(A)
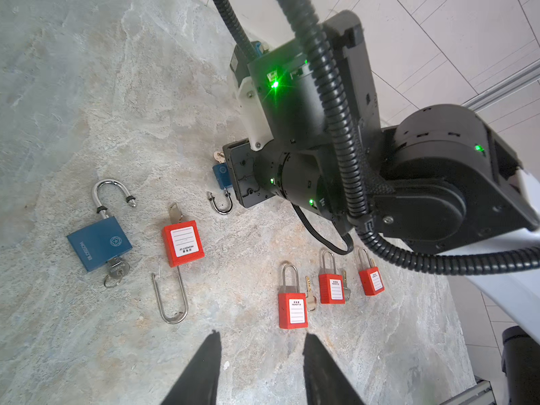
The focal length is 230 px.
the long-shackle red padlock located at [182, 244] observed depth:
26.5 centimetres.
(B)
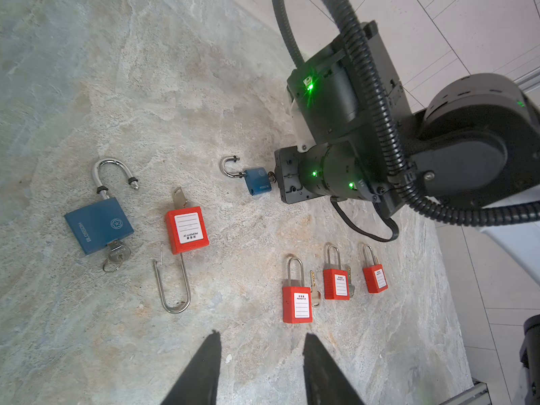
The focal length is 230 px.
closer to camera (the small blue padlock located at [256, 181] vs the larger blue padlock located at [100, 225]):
The larger blue padlock.
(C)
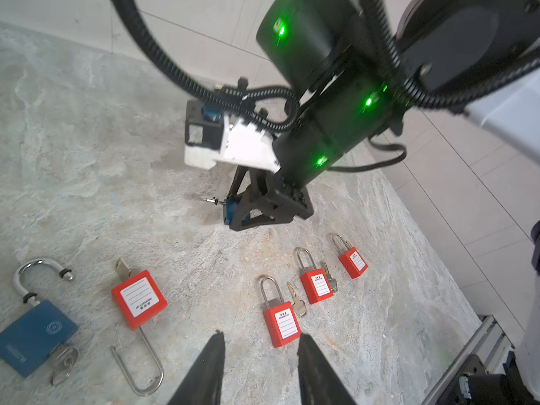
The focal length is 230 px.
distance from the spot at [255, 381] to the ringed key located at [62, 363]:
19.5 centimetres.
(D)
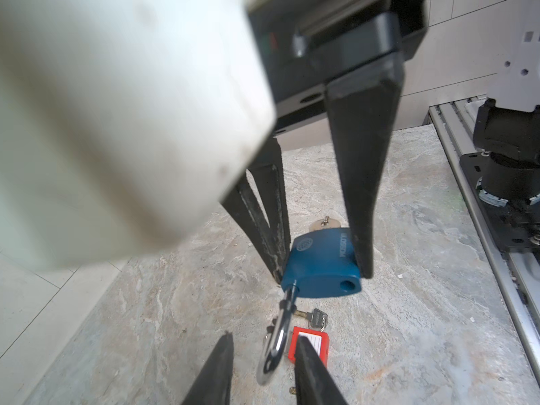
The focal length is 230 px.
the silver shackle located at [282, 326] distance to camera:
10.0 centimetres.
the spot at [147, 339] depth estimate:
39.0 centimetres.
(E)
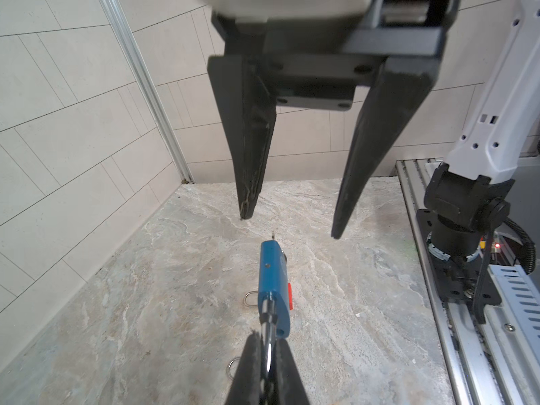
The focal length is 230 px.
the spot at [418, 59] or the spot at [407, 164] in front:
The spot at [418, 59].
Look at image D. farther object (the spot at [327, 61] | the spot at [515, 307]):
The spot at [515, 307].
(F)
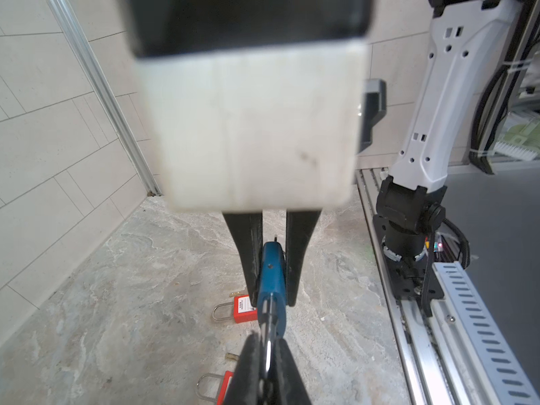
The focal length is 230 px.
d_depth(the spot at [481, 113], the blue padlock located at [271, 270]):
46.0 centimetres.
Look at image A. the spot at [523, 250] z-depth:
12.2 centimetres.
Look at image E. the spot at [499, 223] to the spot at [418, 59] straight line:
35.5 centimetres.
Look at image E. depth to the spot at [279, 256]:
11.8 centimetres.
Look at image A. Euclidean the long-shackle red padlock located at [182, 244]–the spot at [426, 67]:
76.7 centimetres.
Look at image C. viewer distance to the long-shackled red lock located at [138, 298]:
23.2 centimetres.
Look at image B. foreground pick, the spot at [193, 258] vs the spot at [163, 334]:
The spot at [163, 334].
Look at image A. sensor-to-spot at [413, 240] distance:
14.4 centimetres.
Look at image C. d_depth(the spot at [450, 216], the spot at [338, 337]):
35.3 centimetres.
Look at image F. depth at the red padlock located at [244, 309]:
38.1 centimetres.
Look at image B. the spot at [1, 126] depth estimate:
20.3 centimetres.
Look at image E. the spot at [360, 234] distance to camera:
48.4 centimetres.
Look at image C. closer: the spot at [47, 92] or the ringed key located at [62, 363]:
The ringed key located at [62, 363].
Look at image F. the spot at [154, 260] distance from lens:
54.3 centimetres.
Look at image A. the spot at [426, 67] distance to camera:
65.6 centimetres.
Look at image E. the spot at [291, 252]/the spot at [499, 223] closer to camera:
The spot at [499, 223].
